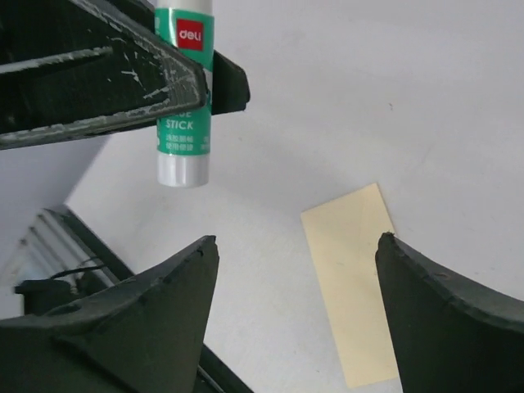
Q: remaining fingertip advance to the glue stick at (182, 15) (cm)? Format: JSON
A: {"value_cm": 3.4}
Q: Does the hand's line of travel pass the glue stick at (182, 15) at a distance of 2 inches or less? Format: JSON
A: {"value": false}
